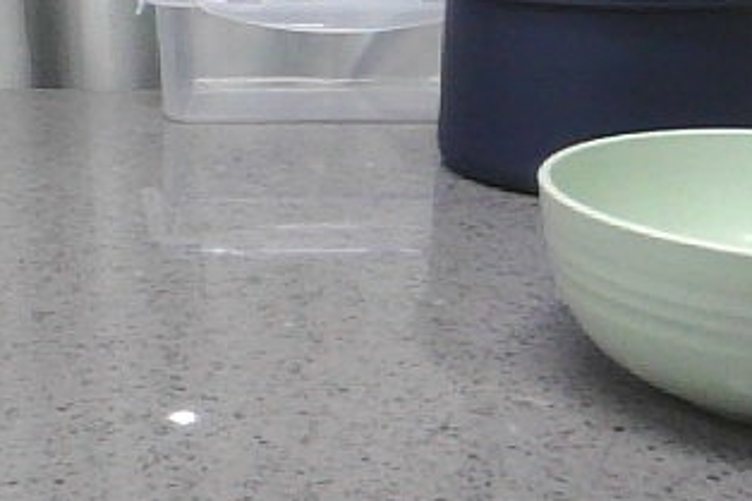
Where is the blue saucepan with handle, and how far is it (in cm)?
(595, 29), 47.3 cm
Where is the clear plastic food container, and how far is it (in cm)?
(319, 41), 81.6 cm
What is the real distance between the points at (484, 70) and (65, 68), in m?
0.402
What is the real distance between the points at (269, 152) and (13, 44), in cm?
21.1
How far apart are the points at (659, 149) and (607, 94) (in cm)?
12.2
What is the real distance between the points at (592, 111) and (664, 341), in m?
0.230
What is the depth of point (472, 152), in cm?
52.3
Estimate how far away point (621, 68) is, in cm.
47.6
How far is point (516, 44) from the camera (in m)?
0.493
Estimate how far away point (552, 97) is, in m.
0.489
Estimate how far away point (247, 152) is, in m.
0.655
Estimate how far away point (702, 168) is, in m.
0.372
